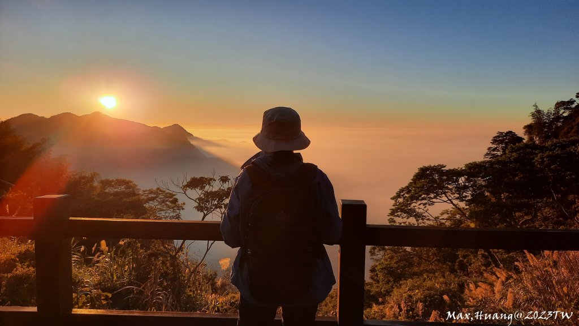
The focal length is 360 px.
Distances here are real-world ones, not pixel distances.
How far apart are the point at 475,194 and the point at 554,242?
21228mm

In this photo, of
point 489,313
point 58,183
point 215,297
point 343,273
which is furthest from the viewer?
point 58,183

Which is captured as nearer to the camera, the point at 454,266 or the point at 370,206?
the point at 370,206

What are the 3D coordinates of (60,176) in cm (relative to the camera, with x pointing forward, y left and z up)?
(2600, 1640, -95)

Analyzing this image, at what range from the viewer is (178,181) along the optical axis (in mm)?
11273

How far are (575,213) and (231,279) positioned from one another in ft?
69.4

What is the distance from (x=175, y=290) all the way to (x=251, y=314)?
4.92 m

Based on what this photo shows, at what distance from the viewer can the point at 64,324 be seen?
3014 millimetres

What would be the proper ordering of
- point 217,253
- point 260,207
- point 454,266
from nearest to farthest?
point 260,207, point 454,266, point 217,253

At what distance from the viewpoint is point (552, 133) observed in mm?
26219

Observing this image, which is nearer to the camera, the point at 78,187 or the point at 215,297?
the point at 215,297

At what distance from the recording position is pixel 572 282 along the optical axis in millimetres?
4602

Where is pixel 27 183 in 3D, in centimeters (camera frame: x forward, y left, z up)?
(2559, 1845, -145)

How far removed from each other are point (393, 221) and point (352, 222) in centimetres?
2120

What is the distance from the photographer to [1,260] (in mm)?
5922

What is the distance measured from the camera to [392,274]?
2025 cm

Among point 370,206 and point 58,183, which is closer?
point 370,206

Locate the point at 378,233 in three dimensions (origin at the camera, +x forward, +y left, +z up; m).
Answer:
(2.69, -0.66, -0.52)

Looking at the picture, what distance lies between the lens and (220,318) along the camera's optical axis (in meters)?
2.88

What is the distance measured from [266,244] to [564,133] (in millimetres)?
29643

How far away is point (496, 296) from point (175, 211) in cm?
1462

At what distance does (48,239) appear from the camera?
9.65 feet

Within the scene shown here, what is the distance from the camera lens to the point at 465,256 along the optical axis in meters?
19.3
